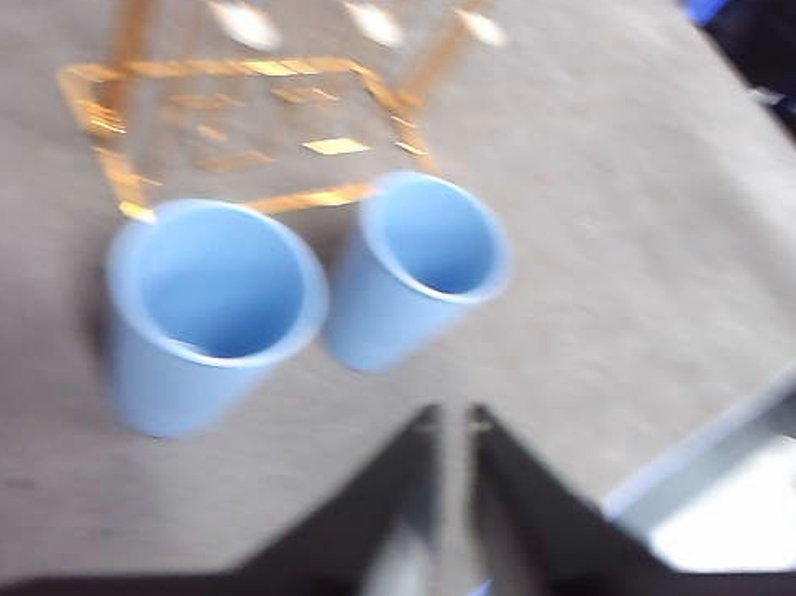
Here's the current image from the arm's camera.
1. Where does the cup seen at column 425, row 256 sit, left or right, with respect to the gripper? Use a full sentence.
Relative to my fingers, the cup seen at column 425, row 256 is on my left.
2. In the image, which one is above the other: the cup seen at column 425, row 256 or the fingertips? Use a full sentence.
In the image, the cup seen at column 425, row 256 is above the fingertips.
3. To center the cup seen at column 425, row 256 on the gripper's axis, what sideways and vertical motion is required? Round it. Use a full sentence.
In the gripper frame, pointing the fingers straight at the cup seen at column 425, row 256 calls for a shift of 1in to the left and 3in down.
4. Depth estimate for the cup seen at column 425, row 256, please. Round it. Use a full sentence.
The cup seen at column 425, row 256 has a depth from the camera of 18in.
